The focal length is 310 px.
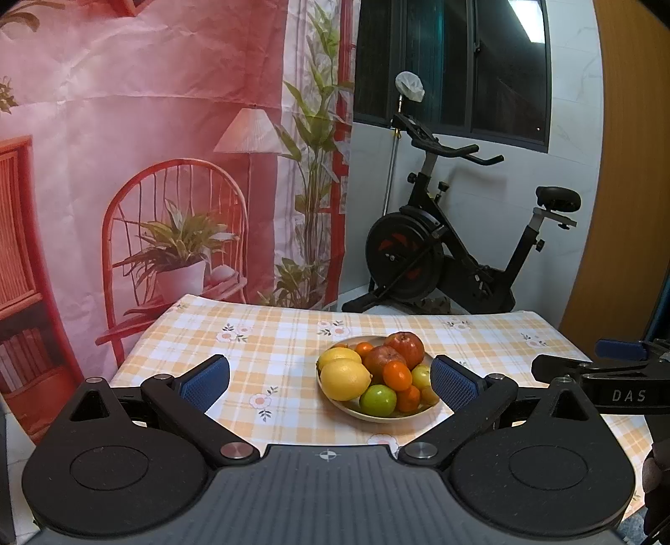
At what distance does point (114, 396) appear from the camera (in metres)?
0.075

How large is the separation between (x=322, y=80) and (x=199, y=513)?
108.5 cm

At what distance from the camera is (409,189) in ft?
5.752

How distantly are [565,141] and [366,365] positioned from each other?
145.1 cm

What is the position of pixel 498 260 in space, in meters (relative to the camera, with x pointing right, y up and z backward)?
(0.886, 0.121, -1.452)

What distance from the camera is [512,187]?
1.308 m

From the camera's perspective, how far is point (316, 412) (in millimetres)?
403

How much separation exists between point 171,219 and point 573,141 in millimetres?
1624

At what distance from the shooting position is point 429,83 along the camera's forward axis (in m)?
1.633

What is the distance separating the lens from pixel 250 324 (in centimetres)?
59.9

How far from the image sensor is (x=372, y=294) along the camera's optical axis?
5.830 ft

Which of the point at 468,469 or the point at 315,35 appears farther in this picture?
the point at 315,35

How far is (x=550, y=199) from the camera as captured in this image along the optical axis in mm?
919

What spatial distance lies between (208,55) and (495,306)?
1408 mm

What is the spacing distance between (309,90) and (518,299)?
4.521ft

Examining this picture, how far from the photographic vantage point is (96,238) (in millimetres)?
487

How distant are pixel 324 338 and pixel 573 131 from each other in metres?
1.466

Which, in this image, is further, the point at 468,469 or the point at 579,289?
the point at 579,289

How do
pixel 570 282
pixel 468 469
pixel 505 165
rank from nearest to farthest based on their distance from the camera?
pixel 468 469 → pixel 570 282 → pixel 505 165

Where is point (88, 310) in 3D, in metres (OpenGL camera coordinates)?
(-0.491, -0.054, -0.503)

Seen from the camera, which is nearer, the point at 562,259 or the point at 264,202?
the point at 264,202

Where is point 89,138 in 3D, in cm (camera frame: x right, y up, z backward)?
(-43.8, 26.7, -40.5)

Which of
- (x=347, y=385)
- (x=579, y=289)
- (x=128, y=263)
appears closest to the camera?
(x=347, y=385)
